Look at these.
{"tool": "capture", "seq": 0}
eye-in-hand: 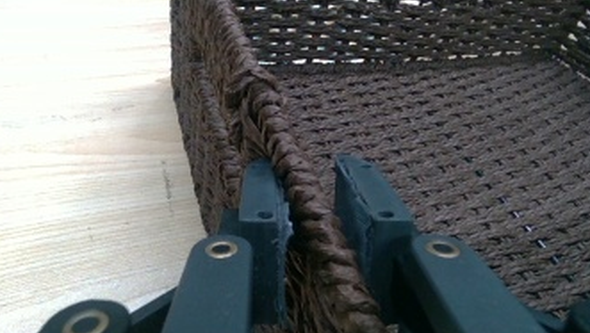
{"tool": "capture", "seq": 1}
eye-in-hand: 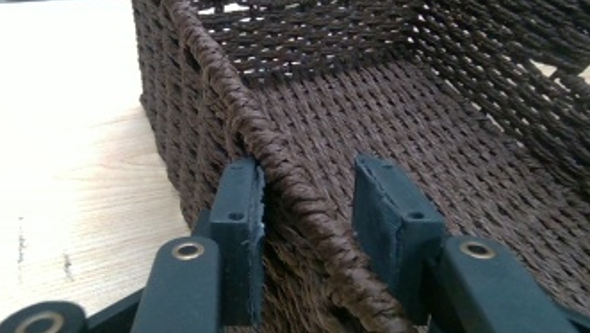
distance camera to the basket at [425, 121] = 31.1 cm.
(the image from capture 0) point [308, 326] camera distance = 8.4 cm.
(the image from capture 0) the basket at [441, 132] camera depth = 27.5 cm.
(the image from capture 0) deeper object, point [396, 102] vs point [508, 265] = Point [396, 102].
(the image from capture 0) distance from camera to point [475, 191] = 24.3 cm.
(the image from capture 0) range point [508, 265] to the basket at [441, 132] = 10.0 cm.
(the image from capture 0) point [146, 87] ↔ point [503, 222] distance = 24.9 cm.
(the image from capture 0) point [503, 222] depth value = 23.1 cm.
